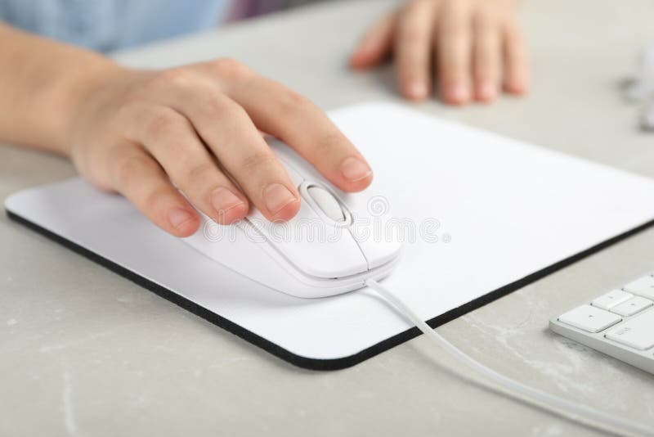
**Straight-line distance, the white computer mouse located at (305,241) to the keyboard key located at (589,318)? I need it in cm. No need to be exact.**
About 11 centimeters apart.

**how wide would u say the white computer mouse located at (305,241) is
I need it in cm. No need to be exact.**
That'd be about 5 centimeters.

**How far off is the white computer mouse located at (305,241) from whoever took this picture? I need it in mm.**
The depth is 493 millimeters.

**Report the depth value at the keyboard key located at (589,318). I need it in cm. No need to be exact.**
Approximately 47 centimeters.

